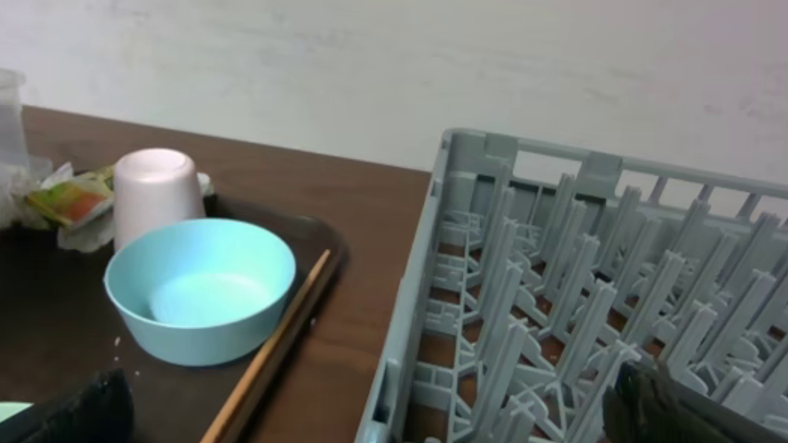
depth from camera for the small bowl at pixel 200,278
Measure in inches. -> 14.6 inches.
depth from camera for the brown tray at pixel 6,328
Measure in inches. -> 12.3 inches.
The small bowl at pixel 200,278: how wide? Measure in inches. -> 4.5 inches.
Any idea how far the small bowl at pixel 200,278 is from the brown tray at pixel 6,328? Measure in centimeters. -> 12.5 centimeters.
